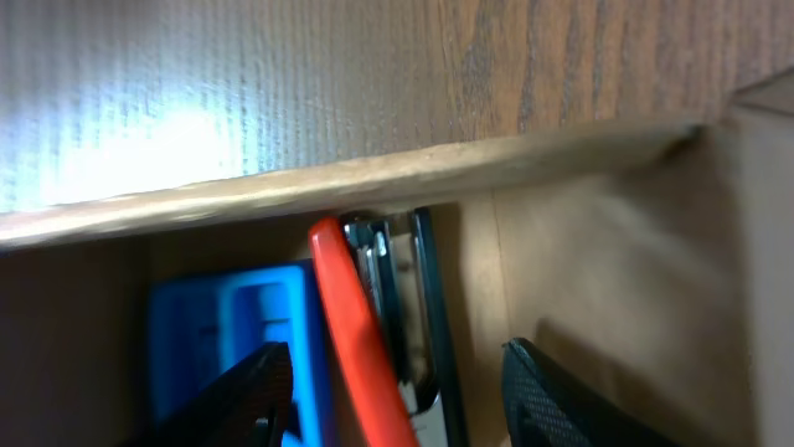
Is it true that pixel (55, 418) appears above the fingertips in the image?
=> No.
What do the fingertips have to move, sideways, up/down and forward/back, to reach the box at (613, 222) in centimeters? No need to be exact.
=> 8 cm right, 1 cm up, 7 cm forward.
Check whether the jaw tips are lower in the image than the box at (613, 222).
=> Yes.
